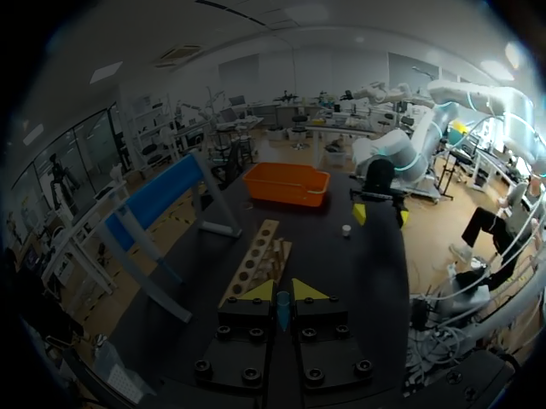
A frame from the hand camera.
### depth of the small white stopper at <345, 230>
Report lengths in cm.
48.4 cm

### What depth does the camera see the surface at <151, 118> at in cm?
318.5 cm

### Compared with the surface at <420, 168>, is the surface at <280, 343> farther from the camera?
No

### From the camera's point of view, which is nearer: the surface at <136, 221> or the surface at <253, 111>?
The surface at <136, 221>

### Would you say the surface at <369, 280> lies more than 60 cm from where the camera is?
No

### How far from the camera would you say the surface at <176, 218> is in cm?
190.5 cm

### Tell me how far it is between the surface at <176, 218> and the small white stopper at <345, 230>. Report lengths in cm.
202.1 cm

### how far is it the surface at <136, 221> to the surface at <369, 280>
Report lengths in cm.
49.8 cm

